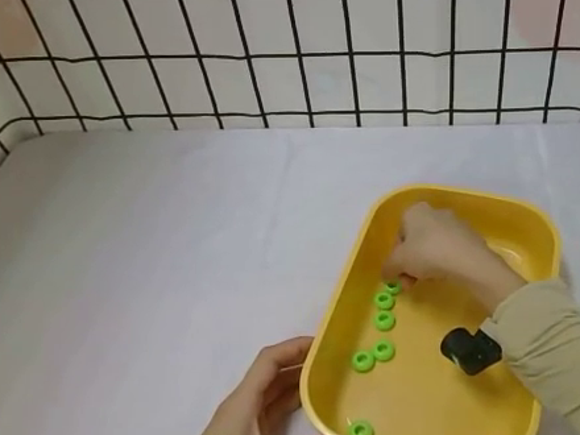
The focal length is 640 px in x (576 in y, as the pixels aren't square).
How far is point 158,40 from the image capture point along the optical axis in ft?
2.123

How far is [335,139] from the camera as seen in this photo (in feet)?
2.296

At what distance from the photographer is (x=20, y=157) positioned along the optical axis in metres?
0.756

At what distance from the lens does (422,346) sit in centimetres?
52.5

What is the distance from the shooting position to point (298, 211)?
655 millimetres

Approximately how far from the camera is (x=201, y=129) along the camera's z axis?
0.735 m

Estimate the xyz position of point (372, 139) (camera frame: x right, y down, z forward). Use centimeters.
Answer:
(8.9, -9.4, 69.3)

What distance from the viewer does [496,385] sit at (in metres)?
0.491

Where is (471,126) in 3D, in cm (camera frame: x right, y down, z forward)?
(19.9, -11.0, 68.1)

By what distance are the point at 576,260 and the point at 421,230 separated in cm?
17.5

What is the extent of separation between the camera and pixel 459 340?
0.472m

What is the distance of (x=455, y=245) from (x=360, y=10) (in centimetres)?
28.1

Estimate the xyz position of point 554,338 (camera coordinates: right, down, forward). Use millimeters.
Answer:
(164, 85, 392)

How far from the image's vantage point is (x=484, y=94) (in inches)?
25.50
